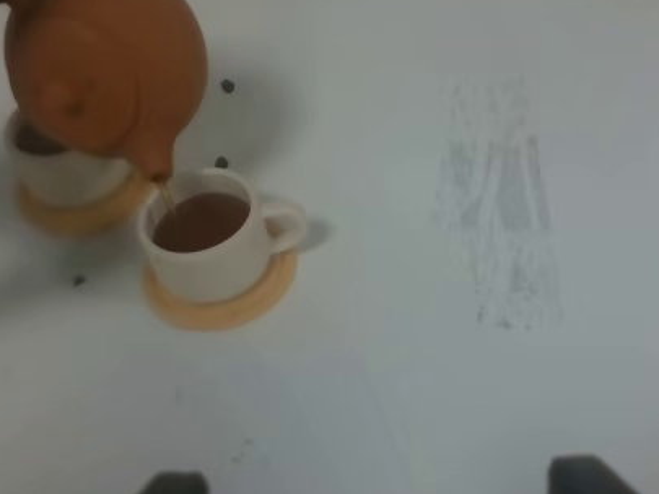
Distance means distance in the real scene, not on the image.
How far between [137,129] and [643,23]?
0.312 metres

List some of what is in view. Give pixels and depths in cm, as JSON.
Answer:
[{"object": "white table", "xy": [656, 60], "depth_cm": 52.9}]

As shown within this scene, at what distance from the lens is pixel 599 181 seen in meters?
0.476

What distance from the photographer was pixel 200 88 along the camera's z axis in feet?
1.322

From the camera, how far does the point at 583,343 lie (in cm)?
41.5

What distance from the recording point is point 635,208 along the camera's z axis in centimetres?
46.1

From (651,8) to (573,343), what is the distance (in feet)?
0.783

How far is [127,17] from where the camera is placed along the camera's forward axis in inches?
14.43

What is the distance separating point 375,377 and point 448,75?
0.201 meters

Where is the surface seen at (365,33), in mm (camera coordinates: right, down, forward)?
(21, -125, 578)

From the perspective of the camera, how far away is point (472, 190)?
0.483 m

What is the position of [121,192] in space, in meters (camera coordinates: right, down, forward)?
(-0.107, -0.028, 0.503)

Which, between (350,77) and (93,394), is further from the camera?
(350,77)

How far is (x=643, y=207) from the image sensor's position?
0.461 meters

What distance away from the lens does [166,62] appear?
0.376 meters

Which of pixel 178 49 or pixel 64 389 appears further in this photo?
pixel 64 389

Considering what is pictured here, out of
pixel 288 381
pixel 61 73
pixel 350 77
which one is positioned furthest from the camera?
pixel 350 77

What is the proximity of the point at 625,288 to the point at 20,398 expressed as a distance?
10.66 inches
